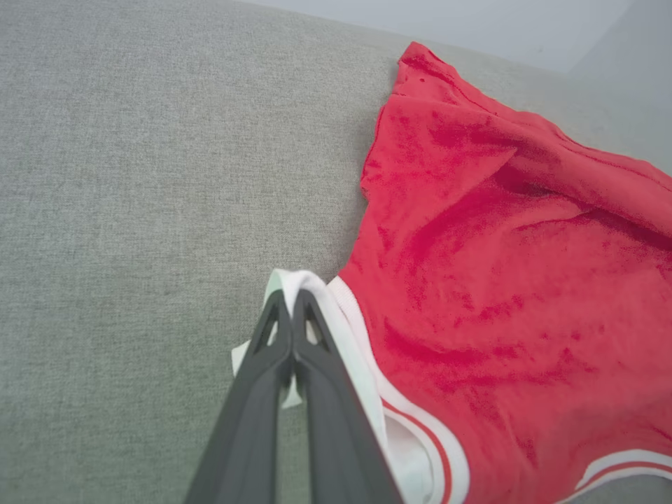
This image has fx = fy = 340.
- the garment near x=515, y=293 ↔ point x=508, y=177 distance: 8.6 centimetres
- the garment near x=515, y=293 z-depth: 23.3 centimetres
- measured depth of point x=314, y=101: 25.7 centimetres
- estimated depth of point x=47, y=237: 15.6 centimetres
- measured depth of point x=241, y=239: 18.6 centimetres
